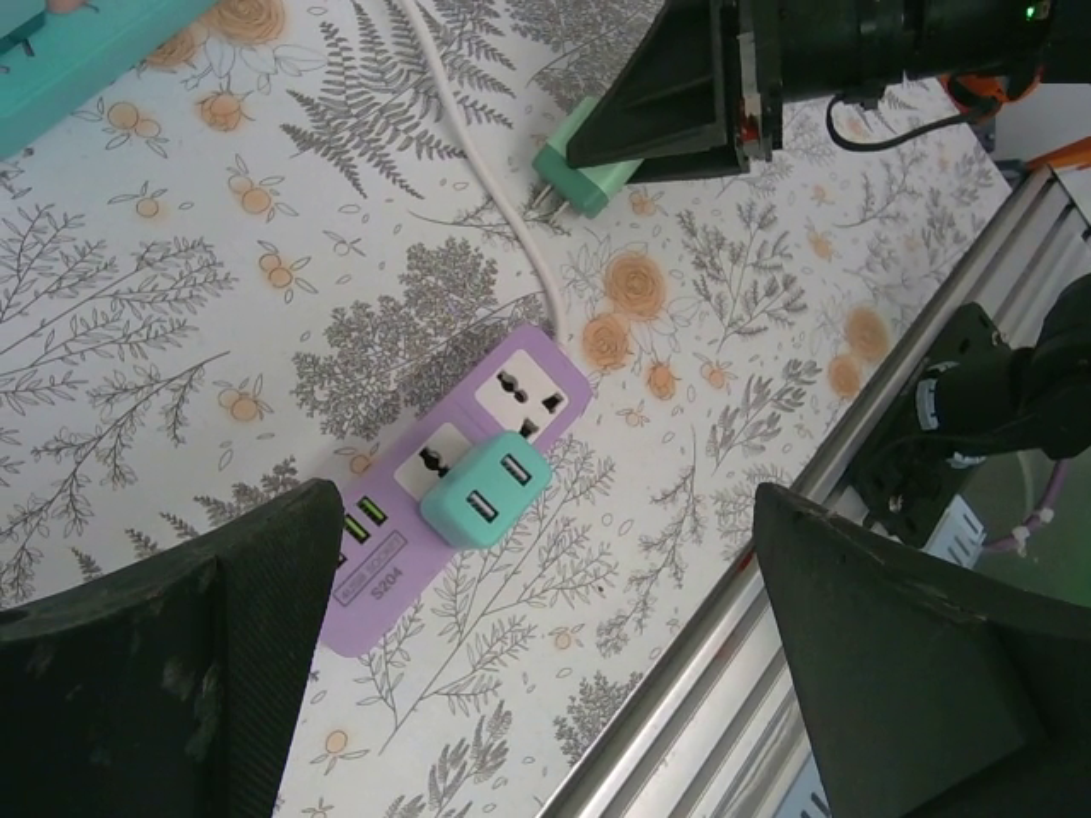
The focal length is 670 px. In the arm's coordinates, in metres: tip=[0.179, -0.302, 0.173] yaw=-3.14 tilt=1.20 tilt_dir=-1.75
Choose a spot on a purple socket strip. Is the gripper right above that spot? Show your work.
Purple socket strip: pixel (380, 573)
Where the gripper would land: (410, 542)
Error right in the image ≈ -0.010 m
Error up in the image ≈ -0.012 m
Image right, in the arm's axes = (cos(yaw), sin(yaw)) = (cos(-3.14), sin(-3.14)) = (-1.000, -0.002)
Image up, in the arm's axes = (-sin(yaw), cos(yaw)) = (0.002, -1.000)
Move = error right · image right + error up · image up = -0.010 · (-1.000, -0.002) + (-0.012) · (0.002, -1.000) = (0.010, 0.012) m
Goal = tip + move = (0.179, -0.302) + (0.010, 0.012) = (0.189, -0.290) m
Length of the move = √(0.010² + 0.012²) = 0.016 m
Lined up (within 0.02 m)? 0.016 < 0.02, so yes
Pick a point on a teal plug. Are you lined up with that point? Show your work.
Teal plug: pixel (483, 489)
Where the gripper would land: (410, 542)
Error right in the image ≈ 0.014 m
Error up in the image ≈ 0.015 m
Image right, in the arm's axes = (cos(yaw), sin(yaw)) = (cos(-3.14), sin(-3.14)) = (-1.000, -0.002)
Image up, in the arm's axes = (-sin(yaw), cos(yaw)) = (0.002, -1.000)
Move = error right · image right + error up · image up = 0.014 · (-1.000, -0.002) + 0.015 · (0.002, -1.000) = (-0.014, -0.015) m
Goal = tip + move = (0.179, -0.302) + (-0.014, -0.015) = (0.165, -0.317) m
Length of the move = √((-0.014)² + (-0.015)²) = 0.021 m
Lined up (within 0.02 m)? 0.021 ≥ 0.02, so no
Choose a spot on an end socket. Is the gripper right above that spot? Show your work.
End socket: pixel (534, 397)
Where the gripper would land: (410, 542)
Error right in the image ≈ 0.052 m
Error up in the image ≈ 0.067 m
Image right, in the arm's axes = (cos(yaw), sin(yaw)) = (cos(-3.14), sin(-3.14)) = (-1.000, -0.002)
Image up, in the arm's axes = (-sin(yaw), cos(yaw)) = (0.002, -1.000)
Move = error right · image right + error up · image up = 0.052 · (-1.000, -0.002) + 0.067 · (0.002, -1.000) = (-0.052, -0.067) m
Goal = tip + move = (0.179, -0.302) + (-0.052, -0.067) = (0.127, -0.369) m
Length of the move = √((-0.052)² + (-0.067)²) = 0.085 m
Lined up (within 0.02 m)? 0.085 ≥ 0.02, so no
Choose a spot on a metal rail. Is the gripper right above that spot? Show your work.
Metal rail: pixel (839, 450)
Where the gripper would land: (410, 542)
Error right in the image ≈ 0.273 m
Error up in the image ≈ 0.071 m
Image right, in the arm's axes = (cos(yaw), sin(yaw)) = (cos(-3.14), sin(-3.14)) = (-1.000, -0.002)
Image up, in the arm's axes = (-sin(yaw), cos(yaw)) = (0.002, -1.000)
Move = error right · image right + error up · image up = 0.273 · (-1.000, -0.002) + 0.071 · (0.002, -1.000) = (-0.273, -0.072) m
Goal = tip + move = (0.179, -0.302) + (-0.273, -0.072) = (-0.094, -0.374) m
Length of the move = √((-0.273)² + (-0.072)²) = 0.282 m
Lined up (within 0.02 m)? 0.282 ≥ 0.02, so no
